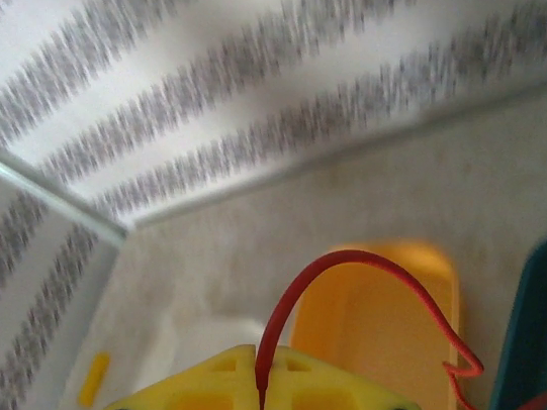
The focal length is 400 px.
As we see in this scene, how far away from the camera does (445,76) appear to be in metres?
0.495

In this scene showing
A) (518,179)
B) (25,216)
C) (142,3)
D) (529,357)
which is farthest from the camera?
(25,216)

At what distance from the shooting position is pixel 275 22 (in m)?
0.476

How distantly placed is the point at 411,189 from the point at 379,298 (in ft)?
0.490

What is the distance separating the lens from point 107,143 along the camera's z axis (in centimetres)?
71.0

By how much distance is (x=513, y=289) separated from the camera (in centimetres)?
37.5

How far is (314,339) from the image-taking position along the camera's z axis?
0.428 metres

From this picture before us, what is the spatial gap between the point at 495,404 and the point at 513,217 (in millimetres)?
205

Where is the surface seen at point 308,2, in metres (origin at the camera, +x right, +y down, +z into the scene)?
(0.039, -0.226, 0.450)

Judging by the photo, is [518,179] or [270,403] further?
[518,179]

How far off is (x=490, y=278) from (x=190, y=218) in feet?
1.797

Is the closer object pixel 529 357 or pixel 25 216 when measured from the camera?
pixel 529 357

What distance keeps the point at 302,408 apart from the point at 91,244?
3.109 ft

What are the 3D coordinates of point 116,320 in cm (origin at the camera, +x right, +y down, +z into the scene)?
(-30.3, 22.4, 74.7)

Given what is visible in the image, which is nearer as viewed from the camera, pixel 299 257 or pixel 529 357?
pixel 529 357

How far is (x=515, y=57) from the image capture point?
462 mm

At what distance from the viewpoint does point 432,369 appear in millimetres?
373

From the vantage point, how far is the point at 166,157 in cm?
71.5

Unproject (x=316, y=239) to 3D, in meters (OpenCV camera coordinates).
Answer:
(0.060, 0.049, 0.555)

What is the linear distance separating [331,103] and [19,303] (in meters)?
0.704

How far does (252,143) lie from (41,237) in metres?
0.521

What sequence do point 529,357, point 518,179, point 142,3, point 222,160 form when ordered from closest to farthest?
point 529,357 < point 518,179 < point 142,3 < point 222,160

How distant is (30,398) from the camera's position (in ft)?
2.403
